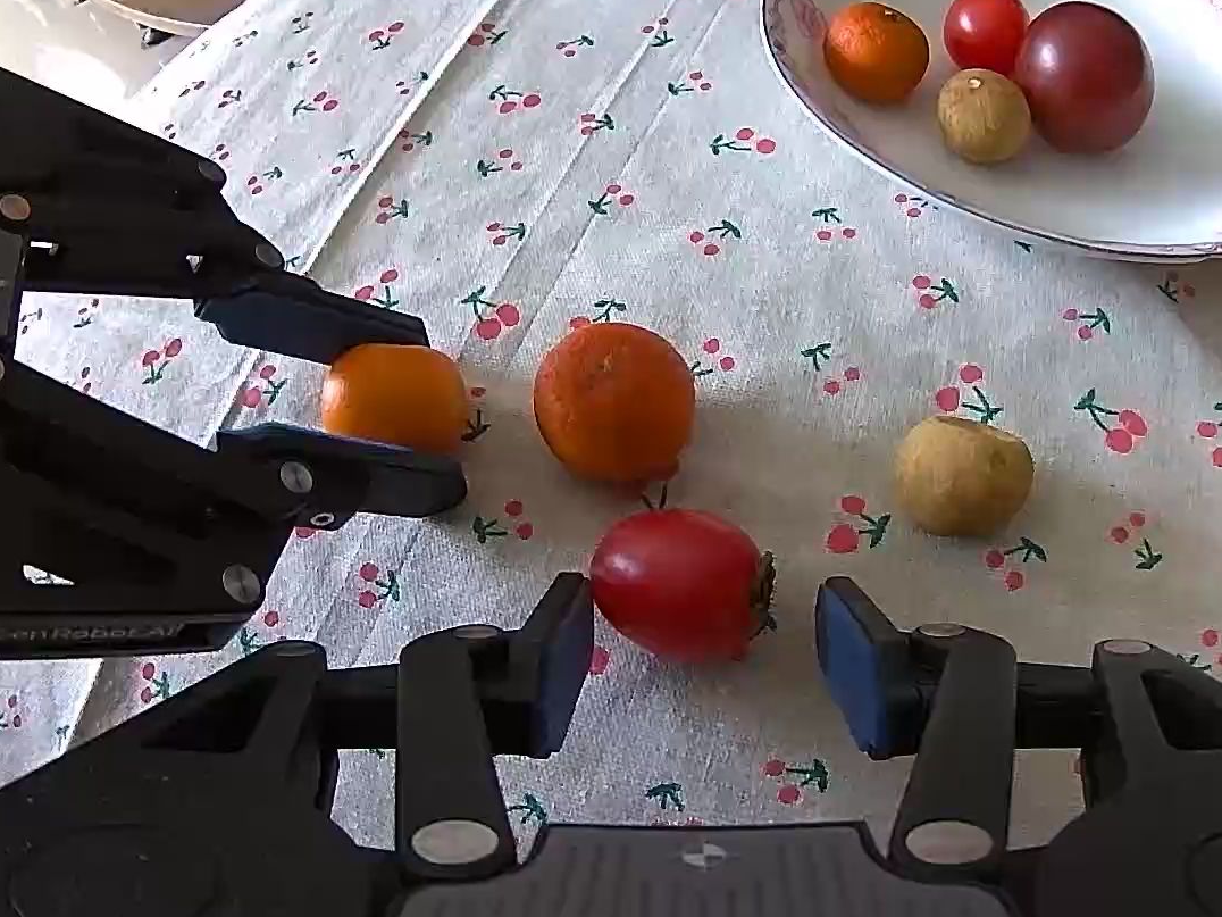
1. Estimate how far the larger dark red fruit seen at (1086, 69) lies from the small red tomato seen at (681, 582) in the physical scene. Answer in a sentence.
From the small red tomato seen at (681, 582) to the larger dark red fruit seen at (1086, 69) it is 161 millimeters.
2. Can I get the width of the small yellow-brown fruit seen at (960, 474)? Answer in a sentence.
To fit around the small yellow-brown fruit seen at (960, 474), the fingers should spread 28 millimeters.
3. How far does the camera sit from the larger dark red fruit seen at (1086, 69)? Answer in a sentence.
The depth of the larger dark red fruit seen at (1086, 69) is 189 millimeters.
4. what is distance of the small yellow-brown fruit seen at (960, 474) to the camera
Answer in a sentence.
The z-distance from the camera to the small yellow-brown fruit seen at (960, 474) is 155 millimeters.
